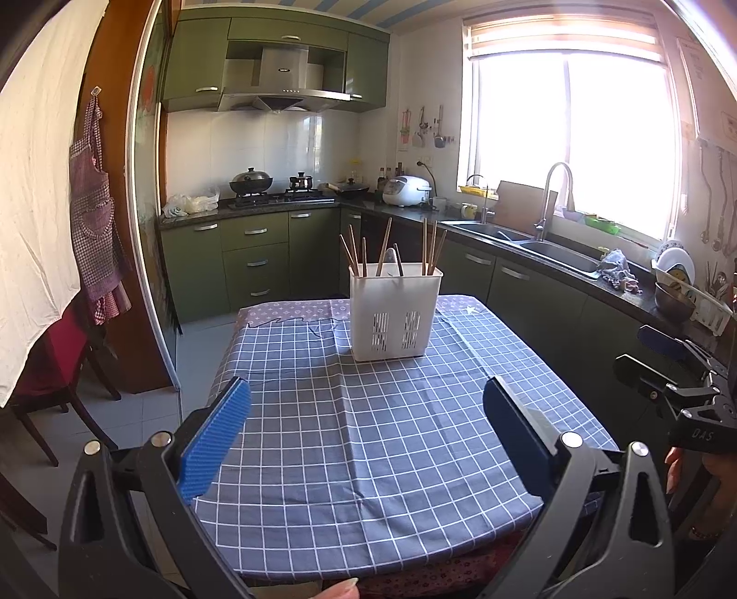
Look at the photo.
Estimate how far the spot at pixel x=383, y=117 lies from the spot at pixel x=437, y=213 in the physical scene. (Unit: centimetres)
About 114cm.
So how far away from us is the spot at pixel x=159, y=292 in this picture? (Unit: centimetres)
About 131cm.
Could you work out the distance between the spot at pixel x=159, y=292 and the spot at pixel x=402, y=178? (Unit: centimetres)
About 170cm.
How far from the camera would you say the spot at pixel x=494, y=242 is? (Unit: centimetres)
About 105cm.
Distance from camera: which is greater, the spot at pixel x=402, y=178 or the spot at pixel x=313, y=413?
The spot at pixel x=402, y=178.
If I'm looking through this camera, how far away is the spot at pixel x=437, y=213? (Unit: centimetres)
About 168cm.
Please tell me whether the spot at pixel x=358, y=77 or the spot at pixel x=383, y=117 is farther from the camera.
The spot at pixel x=383, y=117.
